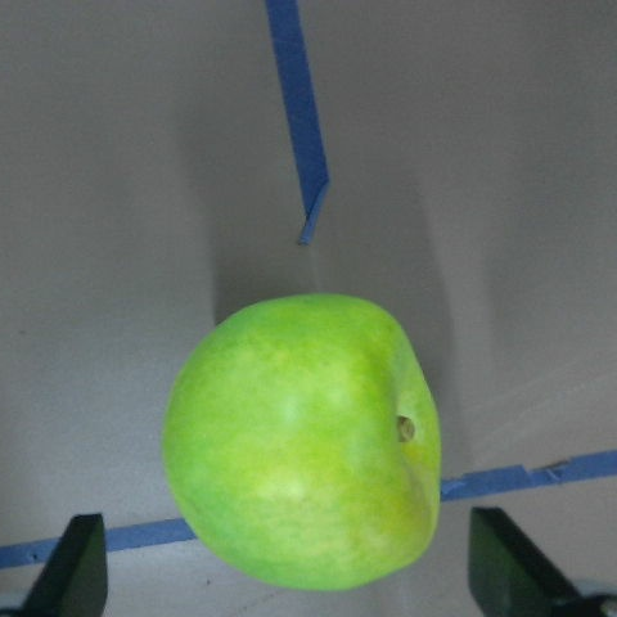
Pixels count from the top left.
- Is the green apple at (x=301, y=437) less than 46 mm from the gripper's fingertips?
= Yes.
